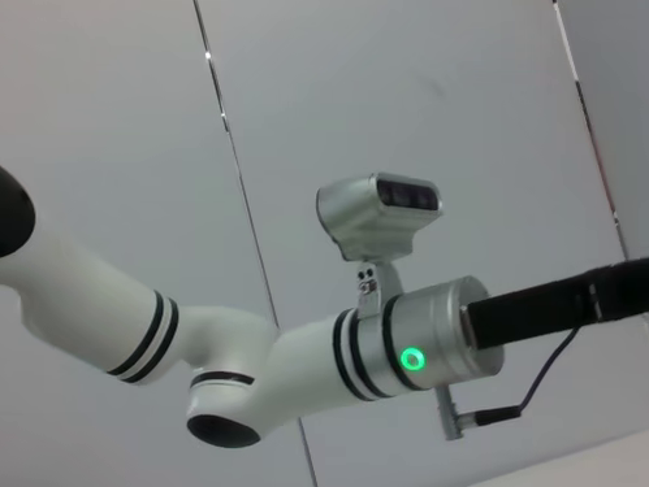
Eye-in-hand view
Would you say the grey panelled wall seen at column 411, row 57 lies more than 0.5 m from where the camera is? Answer: yes
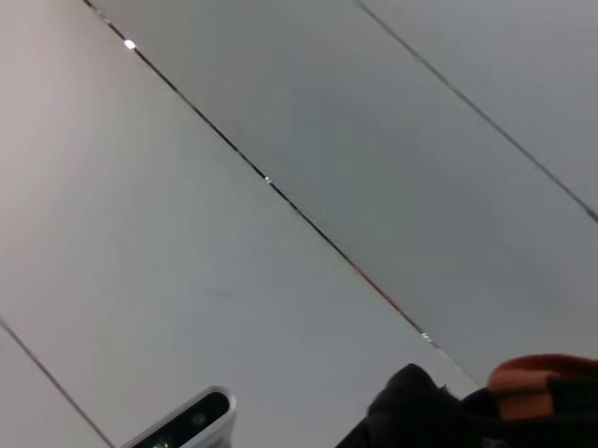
Would you say point column 302, row 29 lies more than 0.3 m from where the camera is? Answer: yes
